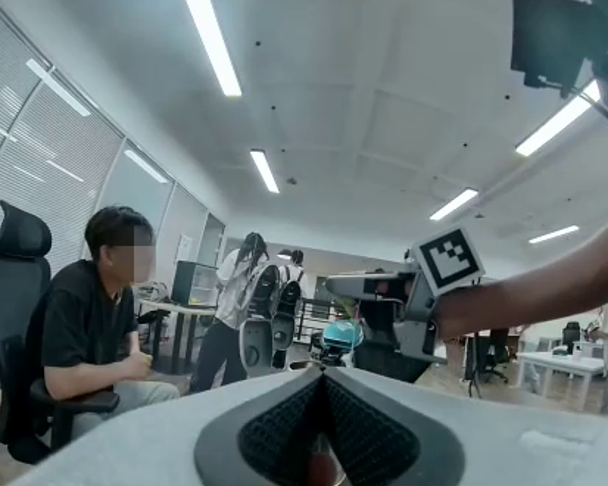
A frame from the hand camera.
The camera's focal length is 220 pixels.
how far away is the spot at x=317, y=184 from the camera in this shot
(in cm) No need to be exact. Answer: 498 centimeters
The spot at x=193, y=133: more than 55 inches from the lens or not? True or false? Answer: true
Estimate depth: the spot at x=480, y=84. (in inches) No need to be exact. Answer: 75 inches
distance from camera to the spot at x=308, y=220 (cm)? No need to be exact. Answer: 490 centimeters
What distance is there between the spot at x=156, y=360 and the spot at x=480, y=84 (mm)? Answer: 5006 millimeters
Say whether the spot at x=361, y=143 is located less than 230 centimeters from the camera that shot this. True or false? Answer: false
